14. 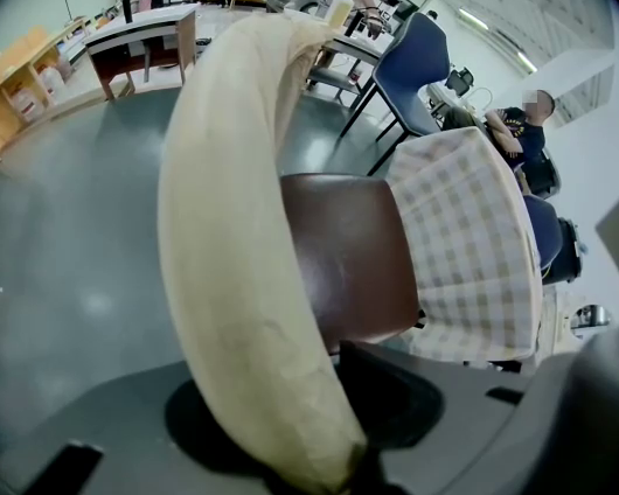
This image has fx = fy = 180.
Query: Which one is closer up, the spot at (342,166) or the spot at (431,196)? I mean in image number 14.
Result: That's the spot at (431,196).
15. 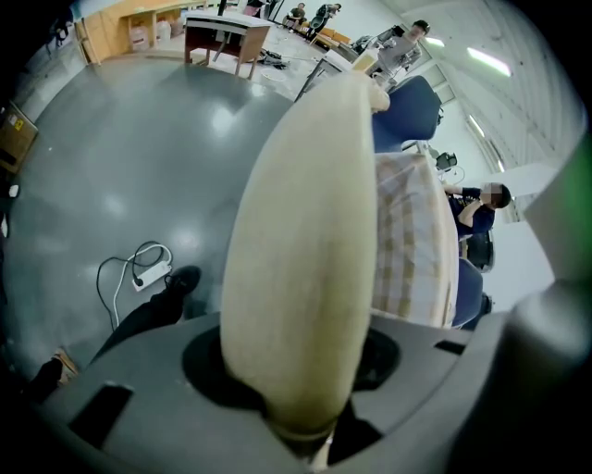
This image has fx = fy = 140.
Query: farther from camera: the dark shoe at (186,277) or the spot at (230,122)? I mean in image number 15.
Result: The spot at (230,122).
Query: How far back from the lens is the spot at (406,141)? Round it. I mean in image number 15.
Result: Close to 69 centimetres.
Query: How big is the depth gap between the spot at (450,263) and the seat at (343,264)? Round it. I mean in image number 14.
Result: The spot at (450,263) is 15 centimetres farther back.
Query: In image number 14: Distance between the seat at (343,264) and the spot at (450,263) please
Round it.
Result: Approximately 40 centimetres.
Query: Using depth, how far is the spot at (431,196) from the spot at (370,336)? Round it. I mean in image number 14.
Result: Roughly 47 centimetres.
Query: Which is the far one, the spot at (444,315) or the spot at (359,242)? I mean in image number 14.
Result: The spot at (444,315) is farther.
